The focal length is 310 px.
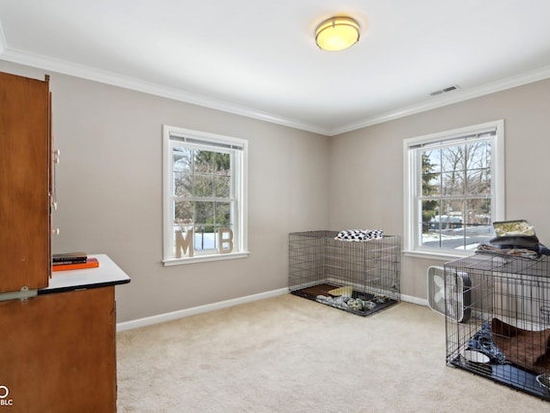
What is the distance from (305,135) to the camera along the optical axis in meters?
4.71

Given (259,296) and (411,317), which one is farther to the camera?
(259,296)

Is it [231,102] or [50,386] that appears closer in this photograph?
[50,386]

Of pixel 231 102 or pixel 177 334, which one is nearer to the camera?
pixel 177 334

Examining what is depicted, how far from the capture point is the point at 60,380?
1.33 m

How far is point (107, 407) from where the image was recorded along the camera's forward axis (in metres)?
1.44

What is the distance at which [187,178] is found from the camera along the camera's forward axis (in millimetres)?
3590

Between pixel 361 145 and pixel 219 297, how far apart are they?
9.28 ft

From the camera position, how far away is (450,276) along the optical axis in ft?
10.5

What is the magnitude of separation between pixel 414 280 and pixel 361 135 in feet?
6.88

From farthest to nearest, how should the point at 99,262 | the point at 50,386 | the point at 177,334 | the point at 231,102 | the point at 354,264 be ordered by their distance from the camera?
the point at 354,264, the point at 231,102, the point at 177,334, the point at 99,262, the point at 50,386

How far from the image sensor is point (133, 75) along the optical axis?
305 cm

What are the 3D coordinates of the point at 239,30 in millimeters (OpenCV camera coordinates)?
(-259, -1279, 2286)

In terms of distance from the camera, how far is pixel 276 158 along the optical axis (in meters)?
4.36

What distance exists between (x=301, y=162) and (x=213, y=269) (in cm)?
200

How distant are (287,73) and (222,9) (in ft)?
3.47

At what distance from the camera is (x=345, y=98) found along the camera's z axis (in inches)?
142

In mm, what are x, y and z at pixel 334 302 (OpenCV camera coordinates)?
(738, 1178, 3851)

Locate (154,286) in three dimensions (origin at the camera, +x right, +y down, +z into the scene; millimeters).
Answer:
(-1255, 835, 3274)

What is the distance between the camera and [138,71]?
2.94m

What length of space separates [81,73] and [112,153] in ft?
2.41

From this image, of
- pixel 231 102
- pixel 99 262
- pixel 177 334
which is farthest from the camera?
pixel 231 102

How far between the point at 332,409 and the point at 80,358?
1418mm
